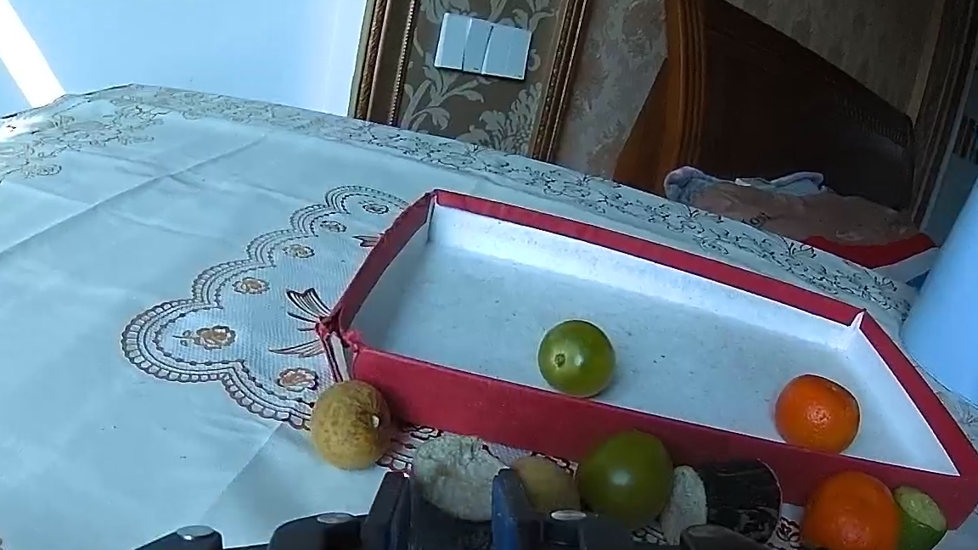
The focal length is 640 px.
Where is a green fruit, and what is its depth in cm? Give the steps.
Location: (577, 358)
Edge pixels: (539, 347), (613, 367)
Apparent size = sqrt((613 - 539)^2 + (367 - 347)^2) = 77 px
Physical size ≈ 3.4 cm
Depth = focal length * physical size / apparent size = 640 * 3.4 / 77 = 28.3 cm
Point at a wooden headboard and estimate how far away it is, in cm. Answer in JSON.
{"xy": [743, 102], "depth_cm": 127.8}
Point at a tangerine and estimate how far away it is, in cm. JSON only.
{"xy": [813, 412], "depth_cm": 26.2}
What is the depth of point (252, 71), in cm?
85.4
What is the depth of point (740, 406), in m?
0.301
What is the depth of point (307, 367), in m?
0.262
